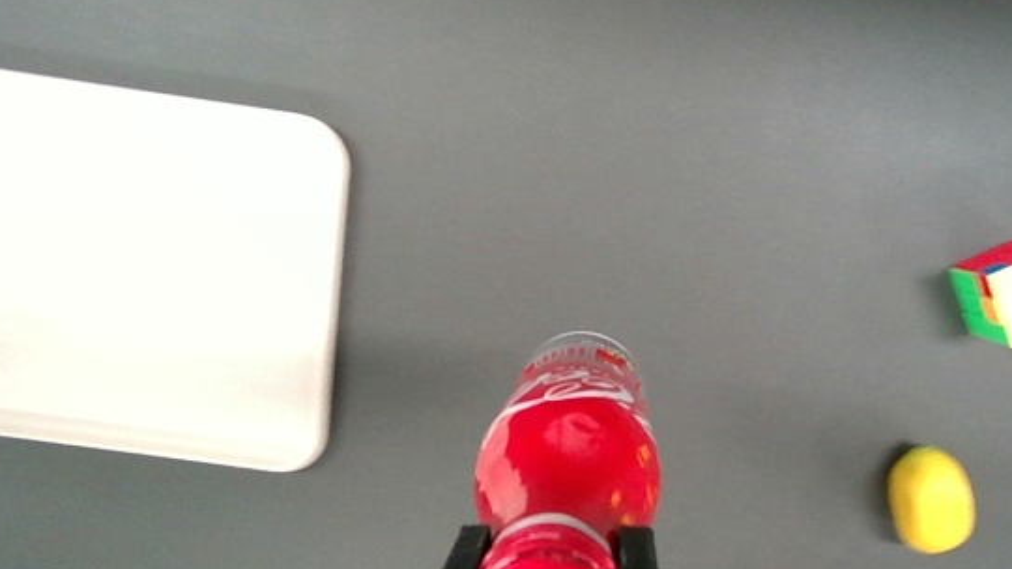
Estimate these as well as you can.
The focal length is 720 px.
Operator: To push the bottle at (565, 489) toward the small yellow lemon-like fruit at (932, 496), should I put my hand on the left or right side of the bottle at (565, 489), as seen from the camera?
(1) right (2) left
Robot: 2
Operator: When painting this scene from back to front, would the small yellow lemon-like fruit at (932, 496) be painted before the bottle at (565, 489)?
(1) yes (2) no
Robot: 1
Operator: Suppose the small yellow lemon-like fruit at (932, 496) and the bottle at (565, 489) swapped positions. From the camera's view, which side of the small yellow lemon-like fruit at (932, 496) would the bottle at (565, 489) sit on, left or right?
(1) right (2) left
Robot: 1
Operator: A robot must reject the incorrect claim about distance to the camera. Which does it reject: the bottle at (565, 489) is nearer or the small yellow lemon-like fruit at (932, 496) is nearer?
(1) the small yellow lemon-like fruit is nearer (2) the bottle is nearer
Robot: 1
